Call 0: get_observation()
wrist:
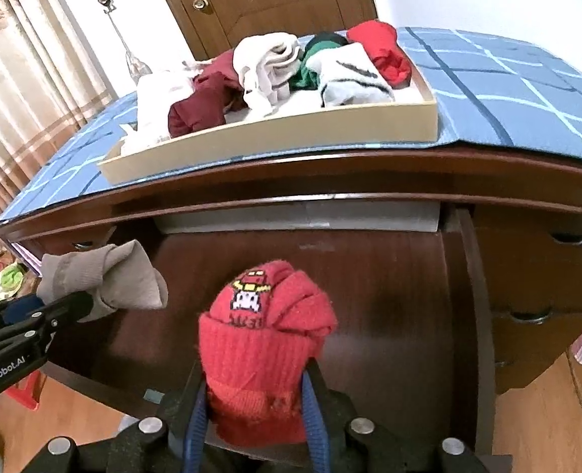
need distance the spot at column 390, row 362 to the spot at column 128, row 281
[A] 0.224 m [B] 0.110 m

A

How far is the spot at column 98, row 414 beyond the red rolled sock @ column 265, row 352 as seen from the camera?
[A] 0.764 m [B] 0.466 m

A

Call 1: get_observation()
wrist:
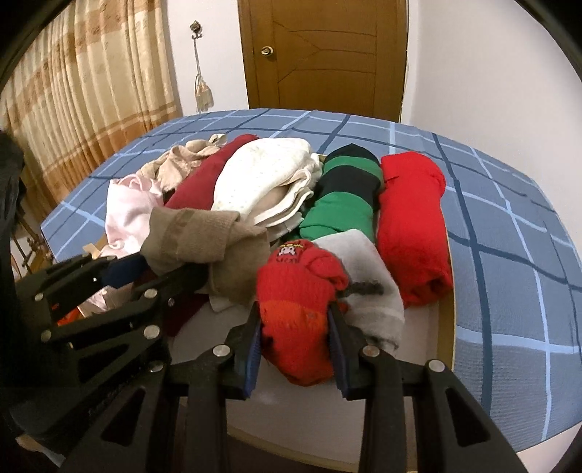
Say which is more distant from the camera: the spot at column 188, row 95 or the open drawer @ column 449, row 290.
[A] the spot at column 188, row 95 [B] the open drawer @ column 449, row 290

A

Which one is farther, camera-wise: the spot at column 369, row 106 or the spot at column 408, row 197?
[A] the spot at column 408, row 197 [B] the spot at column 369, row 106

B

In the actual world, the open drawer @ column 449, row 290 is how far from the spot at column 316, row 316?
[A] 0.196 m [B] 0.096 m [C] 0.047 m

B

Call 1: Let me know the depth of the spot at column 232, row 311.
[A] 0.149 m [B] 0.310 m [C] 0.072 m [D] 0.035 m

A

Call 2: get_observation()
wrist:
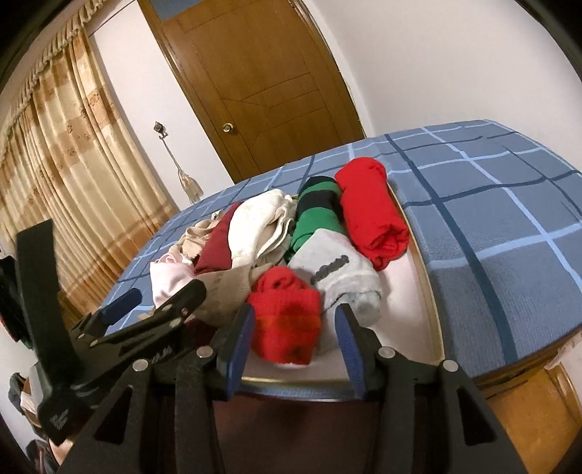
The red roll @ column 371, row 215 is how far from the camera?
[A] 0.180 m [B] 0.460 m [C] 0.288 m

A

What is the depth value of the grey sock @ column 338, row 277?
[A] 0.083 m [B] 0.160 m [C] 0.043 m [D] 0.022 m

B

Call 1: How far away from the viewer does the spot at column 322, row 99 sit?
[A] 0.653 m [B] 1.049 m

B

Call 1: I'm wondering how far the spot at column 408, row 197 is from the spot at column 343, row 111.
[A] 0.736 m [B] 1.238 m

B

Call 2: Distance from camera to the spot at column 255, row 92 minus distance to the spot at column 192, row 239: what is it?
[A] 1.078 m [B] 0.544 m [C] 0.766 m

C

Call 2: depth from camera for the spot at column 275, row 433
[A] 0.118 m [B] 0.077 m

A

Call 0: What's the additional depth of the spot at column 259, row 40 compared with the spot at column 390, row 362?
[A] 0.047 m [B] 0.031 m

A

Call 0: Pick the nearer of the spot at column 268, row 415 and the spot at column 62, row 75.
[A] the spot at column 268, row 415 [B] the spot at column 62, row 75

A

